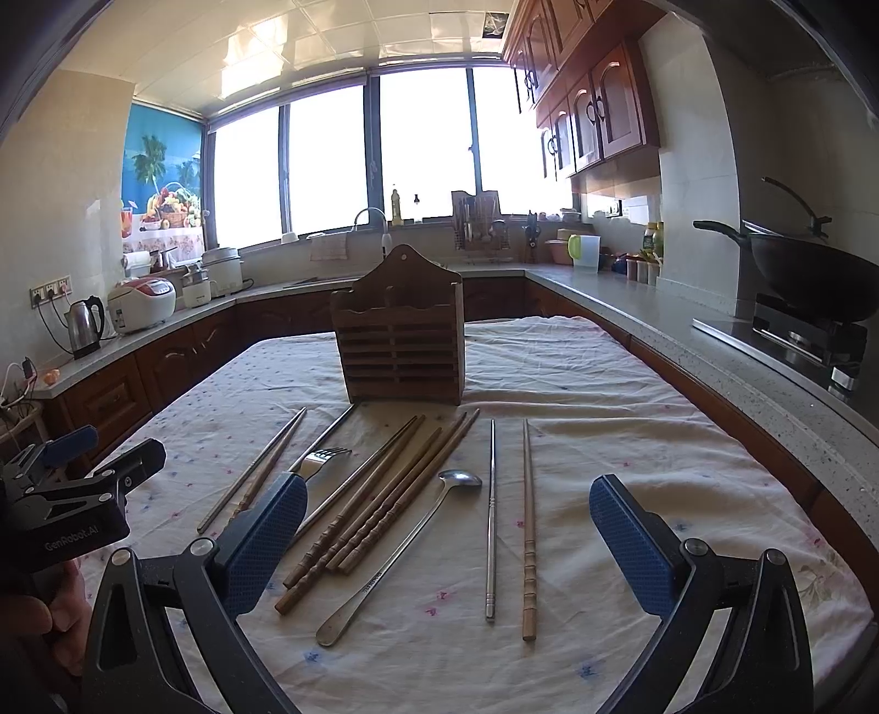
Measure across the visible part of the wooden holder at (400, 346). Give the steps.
Real size ≈ 19.4 cm
Edges: (397, 245), (397, 400)
Size in pixels = 400 - 245 = 155 px
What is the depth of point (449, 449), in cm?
30.6
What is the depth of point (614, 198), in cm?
145.6
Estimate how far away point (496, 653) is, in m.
0.128
